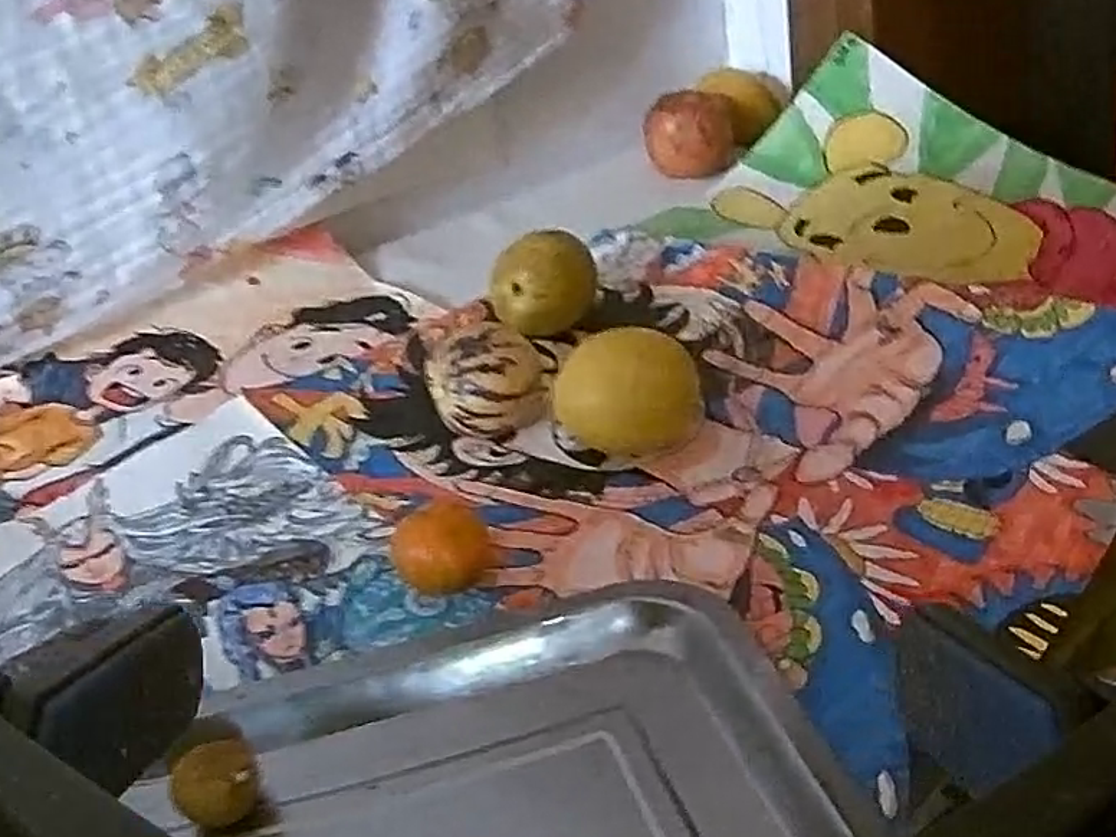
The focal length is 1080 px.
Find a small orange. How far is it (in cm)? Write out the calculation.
Pixel: (437, 544)
Edge pixels: (400, 577), (483, 522)
Apparent span = √((483 − 400)² + (577 − 522)²) = 100 px
True span ≈ 3.7 cm
Depth = focal length × true span ÷ apparent span = 1080 × 3.7 ÷ 100 = 40.0 cm
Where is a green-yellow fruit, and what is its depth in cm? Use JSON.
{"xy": [538, 279], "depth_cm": 54.1}
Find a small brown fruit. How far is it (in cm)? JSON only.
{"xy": [216, 783], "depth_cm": 30.0}
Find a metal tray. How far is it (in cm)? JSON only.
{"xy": [652, 634], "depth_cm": 35.8}
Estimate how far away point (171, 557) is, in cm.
43.2
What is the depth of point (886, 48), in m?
0.73
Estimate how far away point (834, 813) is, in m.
0.27
